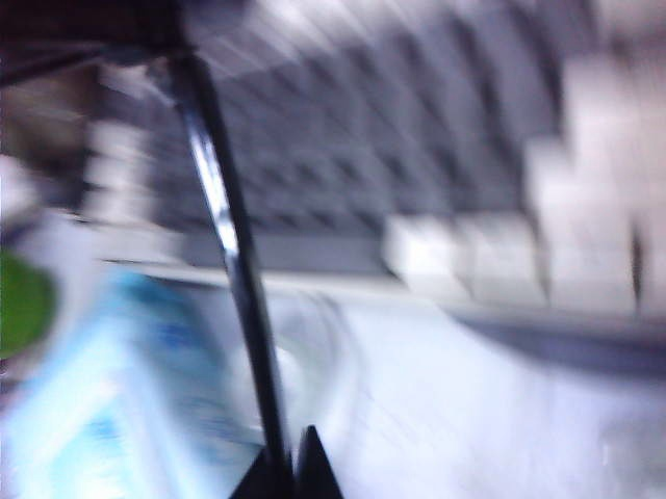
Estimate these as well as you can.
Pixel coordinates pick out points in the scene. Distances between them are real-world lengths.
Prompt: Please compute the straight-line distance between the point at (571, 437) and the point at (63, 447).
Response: approximately 9.0 in

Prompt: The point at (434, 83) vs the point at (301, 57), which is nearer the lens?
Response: the point at (434, 83)

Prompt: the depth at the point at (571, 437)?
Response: approximately 6.4 in

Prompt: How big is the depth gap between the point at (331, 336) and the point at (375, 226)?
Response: approximately 1.6 in

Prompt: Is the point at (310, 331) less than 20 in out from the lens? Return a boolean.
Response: true

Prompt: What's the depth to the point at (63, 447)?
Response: approximately 9.2 in

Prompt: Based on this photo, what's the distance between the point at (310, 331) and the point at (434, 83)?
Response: approximately 4.8 in

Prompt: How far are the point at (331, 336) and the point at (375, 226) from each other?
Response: approximately 2.6 in

